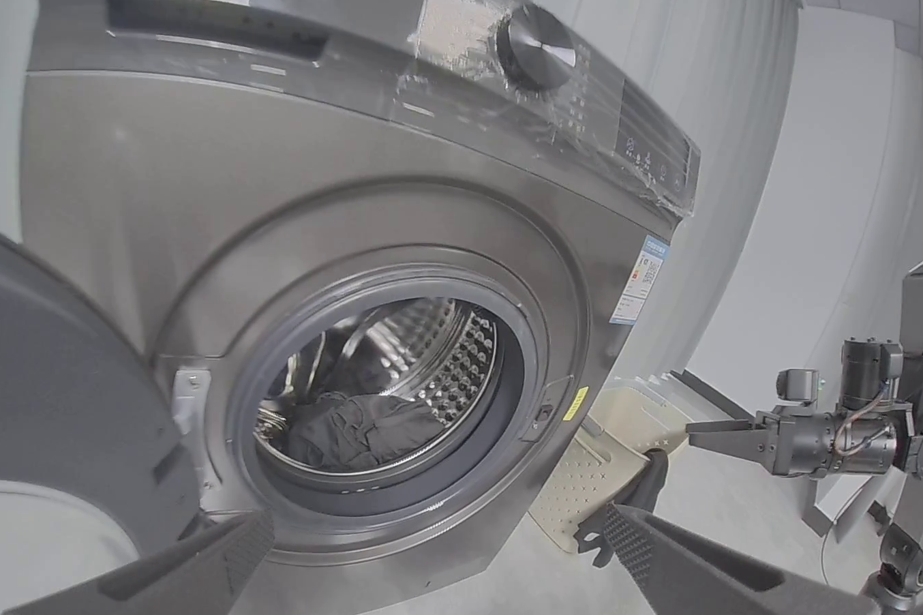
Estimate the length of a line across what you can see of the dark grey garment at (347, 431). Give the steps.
True size ≈ 22.6 cm
Edges: (288, 429), (436, 436)
Size in the image = √((436 − 288)² + (436 − 429)²) = 148 px
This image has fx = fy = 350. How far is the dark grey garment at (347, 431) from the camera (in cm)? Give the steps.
Depth = focal length × true size ÷ size in the image = 350 × 22.6 ÷ 148 = 53.4 cm
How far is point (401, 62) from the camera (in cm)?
17.2
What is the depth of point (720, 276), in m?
1.800
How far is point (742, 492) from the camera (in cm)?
115.2
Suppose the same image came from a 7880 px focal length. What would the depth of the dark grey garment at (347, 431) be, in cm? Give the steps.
Depth = focal length × true size ÷ size in the image = 7880 × 22.6 ÷ 148 = 1203.3 cm
